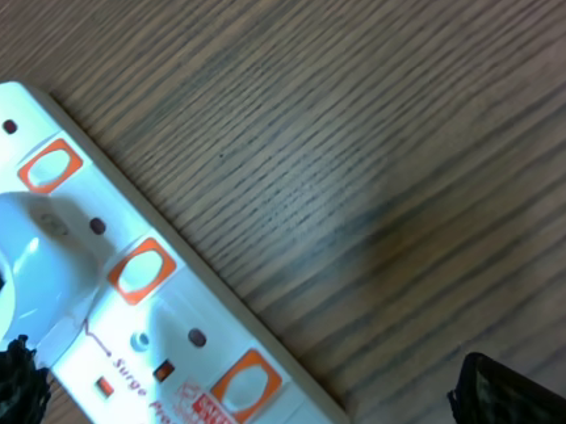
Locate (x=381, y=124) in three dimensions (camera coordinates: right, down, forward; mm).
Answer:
(37, -33, 162)

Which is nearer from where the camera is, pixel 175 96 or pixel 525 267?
pixel 525 267

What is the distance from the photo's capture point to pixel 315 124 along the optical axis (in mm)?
166

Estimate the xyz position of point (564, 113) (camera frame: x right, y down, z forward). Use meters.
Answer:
(0.097, -0.034, 0.152)

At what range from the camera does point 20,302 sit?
120 millimetres

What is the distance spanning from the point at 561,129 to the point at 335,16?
3.55 inches

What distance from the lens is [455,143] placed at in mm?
158

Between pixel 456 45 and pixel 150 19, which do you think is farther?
pixel 150 19

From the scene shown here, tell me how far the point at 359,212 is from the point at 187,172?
71 millimetres

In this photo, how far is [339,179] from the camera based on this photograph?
164 millimetres

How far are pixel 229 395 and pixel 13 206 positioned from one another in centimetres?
9.4

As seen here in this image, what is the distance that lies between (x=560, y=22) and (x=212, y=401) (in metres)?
0.178

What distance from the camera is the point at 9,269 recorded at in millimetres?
120

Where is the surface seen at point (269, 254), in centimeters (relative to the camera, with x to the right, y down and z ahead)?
(-0.5, 1.7, 16.8)

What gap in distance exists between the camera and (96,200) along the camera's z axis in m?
0.157

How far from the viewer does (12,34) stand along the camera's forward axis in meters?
0.190

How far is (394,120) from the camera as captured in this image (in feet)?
0.529

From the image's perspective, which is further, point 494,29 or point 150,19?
point 150,19

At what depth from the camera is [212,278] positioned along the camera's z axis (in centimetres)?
16.2

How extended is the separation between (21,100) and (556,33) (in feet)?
0.657
